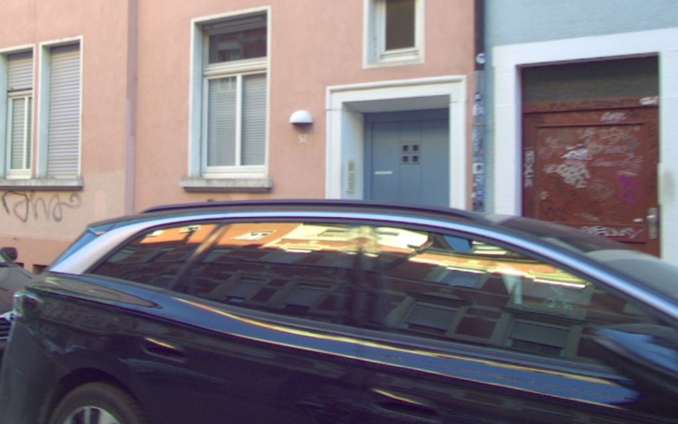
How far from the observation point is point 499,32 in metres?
6.65

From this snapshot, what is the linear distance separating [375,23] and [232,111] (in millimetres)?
2191

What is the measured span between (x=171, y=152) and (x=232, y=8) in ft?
6.14

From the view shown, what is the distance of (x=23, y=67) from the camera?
10052 millimetres

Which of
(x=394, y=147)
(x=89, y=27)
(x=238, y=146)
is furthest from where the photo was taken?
(x=89, y=27)

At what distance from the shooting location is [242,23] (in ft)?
27.1

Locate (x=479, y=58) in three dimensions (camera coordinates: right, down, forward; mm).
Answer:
(1275, -1367, 6603)

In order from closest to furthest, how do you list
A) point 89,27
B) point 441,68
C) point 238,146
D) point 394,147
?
point 441,68
point 394,147
point 238,146
point 89,27

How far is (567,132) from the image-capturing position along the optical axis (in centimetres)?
661

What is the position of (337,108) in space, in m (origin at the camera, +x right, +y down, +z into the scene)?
(-0.03, -1.06, 7.46)

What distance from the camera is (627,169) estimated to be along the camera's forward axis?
6.38m

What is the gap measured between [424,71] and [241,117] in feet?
7.92

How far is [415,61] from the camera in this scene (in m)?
7.05

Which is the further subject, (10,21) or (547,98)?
(10,21)

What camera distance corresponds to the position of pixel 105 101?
353 inches

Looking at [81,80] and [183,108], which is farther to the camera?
[81,80]

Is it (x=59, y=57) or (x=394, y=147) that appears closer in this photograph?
(x=394, y=147)

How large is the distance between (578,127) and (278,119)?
306 cm

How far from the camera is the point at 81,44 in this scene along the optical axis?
9.17 m

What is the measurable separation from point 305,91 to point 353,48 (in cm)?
71

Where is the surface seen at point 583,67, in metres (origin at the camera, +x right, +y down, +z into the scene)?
(2.13, -1.25, 6.50)

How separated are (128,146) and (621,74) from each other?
5.68 meters

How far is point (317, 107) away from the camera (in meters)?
7.58
